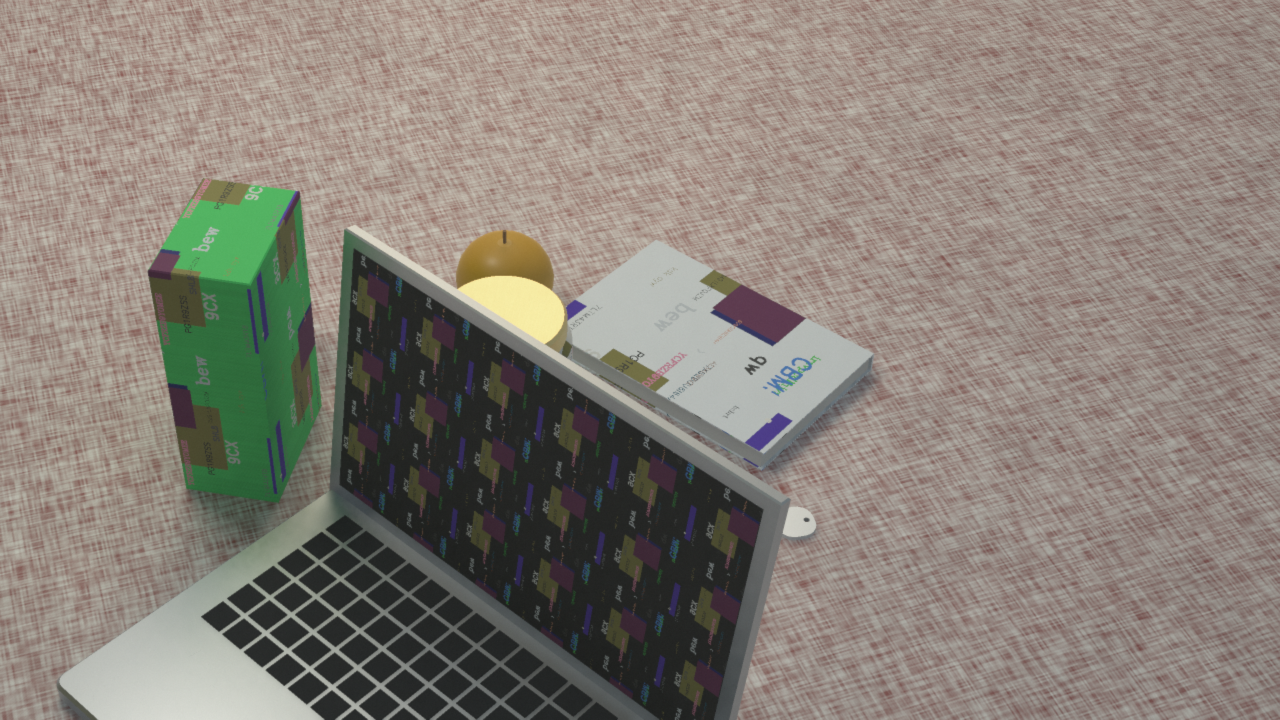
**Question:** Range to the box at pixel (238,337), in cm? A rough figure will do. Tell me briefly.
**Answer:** The box at pixel (238,337) lies at roughly 104 centimeters from the camera.

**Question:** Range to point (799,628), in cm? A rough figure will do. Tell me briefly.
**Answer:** Point (799,628) lies at roughly 107 centimeters from the camera.

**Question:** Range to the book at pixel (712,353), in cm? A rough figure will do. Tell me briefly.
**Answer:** The book at pixel (712,353) lies at roughly 123 centimeters from the camera.

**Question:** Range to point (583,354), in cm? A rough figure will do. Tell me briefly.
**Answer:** Point (583,354) lies at roughly 123 centimeters from the camera.

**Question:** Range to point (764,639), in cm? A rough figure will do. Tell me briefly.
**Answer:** Point (764,639) lies at roughly 106 centimeters from the camera.

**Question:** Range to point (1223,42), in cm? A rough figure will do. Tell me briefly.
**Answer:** Point (1223,42) lies at roughly 160 centimeters from the camera.

